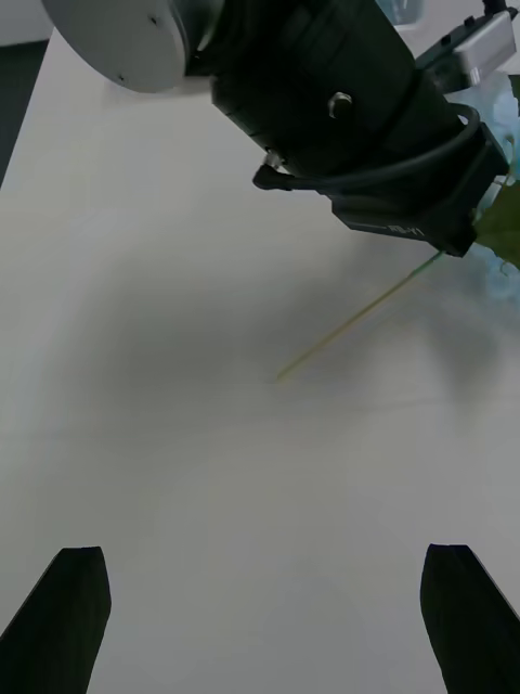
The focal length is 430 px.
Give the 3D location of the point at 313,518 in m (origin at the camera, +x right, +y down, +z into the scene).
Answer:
(0.042, 0.121, 0.301)

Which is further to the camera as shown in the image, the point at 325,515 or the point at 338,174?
the point at 325,515

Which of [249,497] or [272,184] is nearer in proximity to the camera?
[272,184]

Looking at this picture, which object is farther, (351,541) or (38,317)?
(38,317)

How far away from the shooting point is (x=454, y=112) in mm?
221

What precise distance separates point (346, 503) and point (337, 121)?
0.243 m

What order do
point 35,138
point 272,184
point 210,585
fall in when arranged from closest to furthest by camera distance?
point 272,184, point 210,585, point 35,138

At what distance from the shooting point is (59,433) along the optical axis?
0.358 meters

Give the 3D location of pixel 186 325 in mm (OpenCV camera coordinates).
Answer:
(-62, -21, 390)

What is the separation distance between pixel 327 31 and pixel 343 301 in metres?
0.226

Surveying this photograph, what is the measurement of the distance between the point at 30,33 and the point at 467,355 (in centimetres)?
299.9

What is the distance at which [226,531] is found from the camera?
1.000ft

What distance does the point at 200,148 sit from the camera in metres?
0.505

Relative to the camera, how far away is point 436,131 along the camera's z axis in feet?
0.703

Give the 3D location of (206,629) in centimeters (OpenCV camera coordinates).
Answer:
(-3.2, 18.6, 27.9)

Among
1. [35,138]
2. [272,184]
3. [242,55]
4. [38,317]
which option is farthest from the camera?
[35,138]

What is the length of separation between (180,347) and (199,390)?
0.154 feet

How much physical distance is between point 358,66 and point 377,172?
4.7 cm

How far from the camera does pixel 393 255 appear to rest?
39.7cm

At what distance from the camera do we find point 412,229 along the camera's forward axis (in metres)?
0.252

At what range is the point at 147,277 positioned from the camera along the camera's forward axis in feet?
1.389

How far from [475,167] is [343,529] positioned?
240mm

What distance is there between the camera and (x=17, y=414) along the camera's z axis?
1.219 feet
